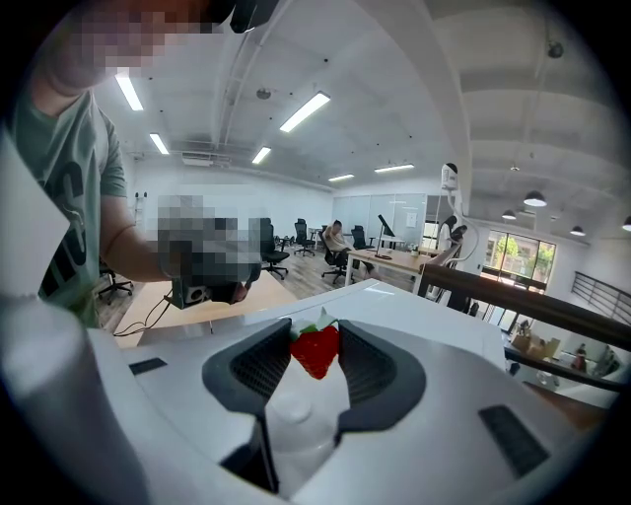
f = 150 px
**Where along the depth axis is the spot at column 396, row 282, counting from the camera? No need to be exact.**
3.05 m

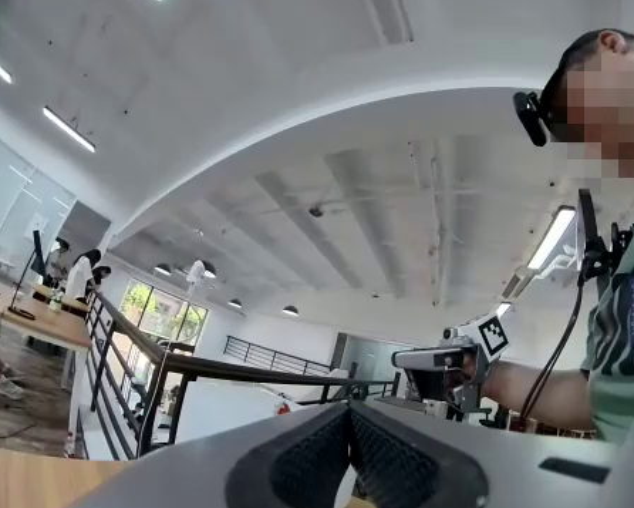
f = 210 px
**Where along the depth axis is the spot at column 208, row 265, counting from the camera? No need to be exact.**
4.28 m

